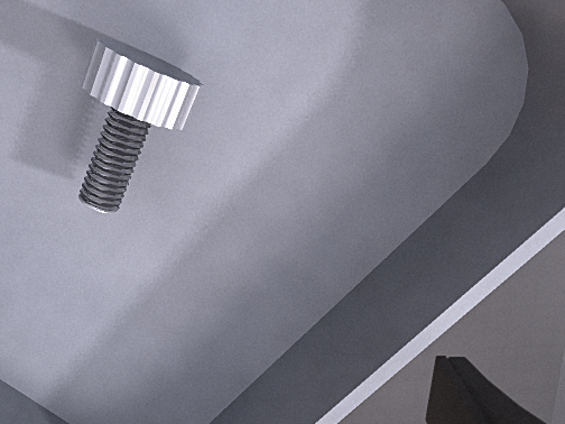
<question>Is the bolt @ (138, 97) on the gripper's right or left side?</question>
<answer>left</answer>
<question>Compute the up-down displacement of the bolt @ (138, 97) from the gripper's pointing axis in the end effector's frame. (in centimeters) Leave out the unit. Use signs: + is down.</question>
<answer>-3.1</answer>
<question>The bin @ (215, 239) within 6 centimeters of the fingers' ends? (yes/no)</question>
<answer>No</answer>
<question>Euclidean distance, fingertips → the spot at (546, 390) (centimeters)? Leave out the unit.</question>
<answer>25.0</answer>
<question>What's the lateral misalignment of the spot at (539, 295) relative to the jaws (centimeters)? Leave out the unit. Count right as positive.</question>
<answer>15.1</answer>
